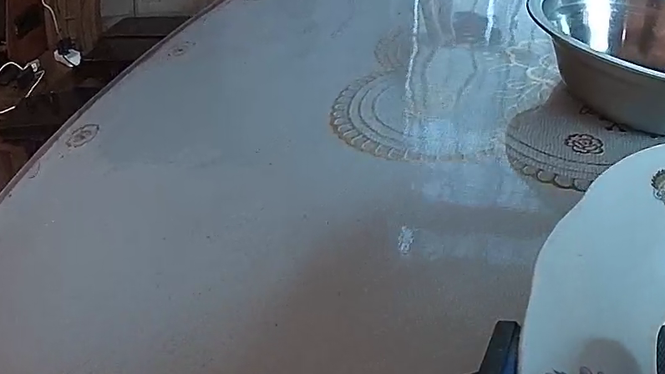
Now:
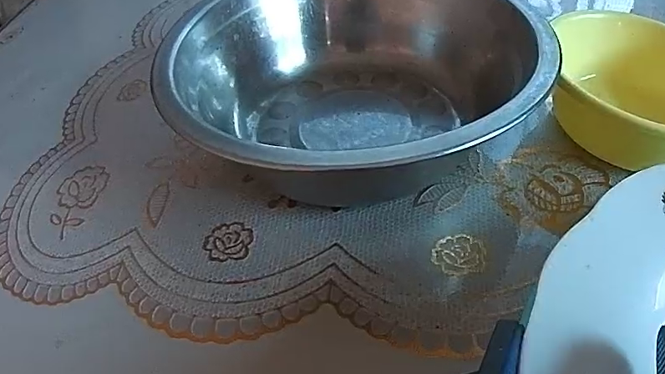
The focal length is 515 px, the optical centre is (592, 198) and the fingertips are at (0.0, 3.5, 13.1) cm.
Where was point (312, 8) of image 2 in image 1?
[611, 21]
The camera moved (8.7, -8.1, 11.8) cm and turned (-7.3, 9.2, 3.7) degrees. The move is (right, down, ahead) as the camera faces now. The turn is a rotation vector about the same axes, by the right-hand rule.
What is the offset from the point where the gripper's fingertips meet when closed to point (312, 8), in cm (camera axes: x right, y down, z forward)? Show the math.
In image 1: (611, 21)
Lens distortion: too large to triangulate
Depth by eye ≈ 22.3 cm
Right of the camera ≈ -14.4 cm
Down from the camera ≈ -9.8 cm
From the fingertips = (right, down, depth) − fingertips = (-14.4, -9.8, 22.3) − (0.0, 3.5, 13.1) = (-14.4, -13.3, 9.2) cm
Would closing now pinch that exact spot? no
